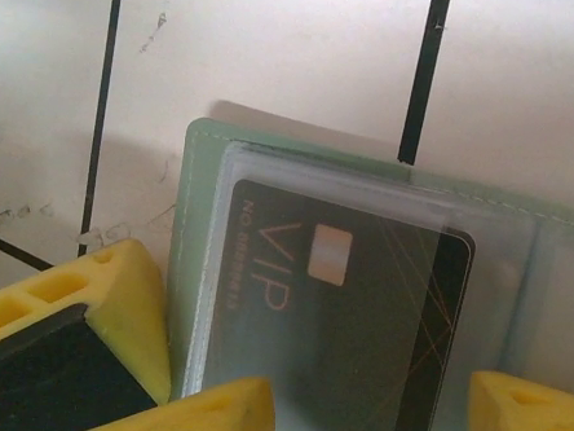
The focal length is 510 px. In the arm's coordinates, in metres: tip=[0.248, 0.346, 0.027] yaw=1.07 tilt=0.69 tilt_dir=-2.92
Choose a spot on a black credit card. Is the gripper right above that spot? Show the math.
Black credit card: at (339, 299)
Spot straight below the gripper: (391, 388)
Gap right in the image ≈ -0.011 m
Gap up in the image ≈ 0.018 m
Image right, in the arm's axes = (cos(yaw), sin(yaw)) = (cos(1.07), sin(1.07)) = (0.480, 0.877)
Image up, in the arm's axes = (-sin(yaw), cos(yaw)) = (-0.877, 0.480)
Move = gap right × image right + gap up × image up = -0.011 × (0.480, 0.877) + 0.018 × (-0.877, 0.480) = (-0.021, -0.001) m
New position = tip + move = (0.248, 0.346) + (-0.021, -0.001) = (0.227, 0.345) m
Length of the move = √((-0.021)² + (-0.001)²) = 0.021 m
Lined up (within 0.02 m)? 0.021 ≥ 0.02, so no
